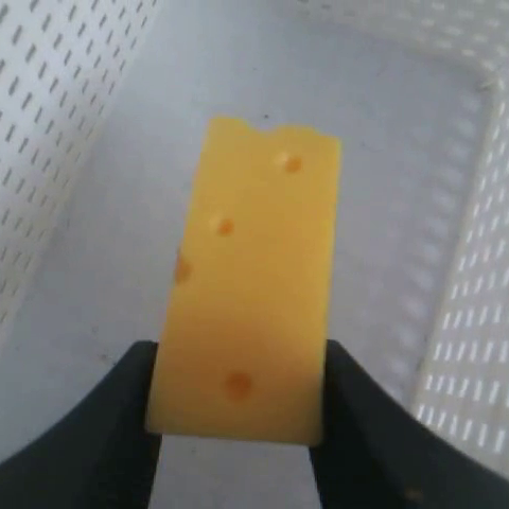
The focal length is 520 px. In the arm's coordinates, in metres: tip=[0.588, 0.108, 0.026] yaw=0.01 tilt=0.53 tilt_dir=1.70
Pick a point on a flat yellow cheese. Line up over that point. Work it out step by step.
Flat yellow cheese: pixel (255, 245)
Spot straight below the gripper: (238, 381)
Error right in the picture ≈ 0.003 m
Error up in the picture ≈ 0.029 m
Picture right, in the arm's axes = (cos(yaw), sin(yaw)) = (cos(0.01), sin(0.01)) = (1.000, 0.010)
Picture up, in the arm's axes = (-sin(yaw), cos(yaw)) = (-0.010, 1.000)
Move = error right × picture right + error up × picture up = 0.003 × (1.000, 0.010) + 0.029 × (-0.010, 1.000) = (0.003, 0.029) m
Goal = tip + move = (0.588, 0.108) + (0.003, 0.029) = (0.591, 0.137) m
Length of the move = √(0.003² + 0.029²) = 0.029 m
Lined up to begin with (within 0.02 m)? 0.029 ≥ 0.02, so no
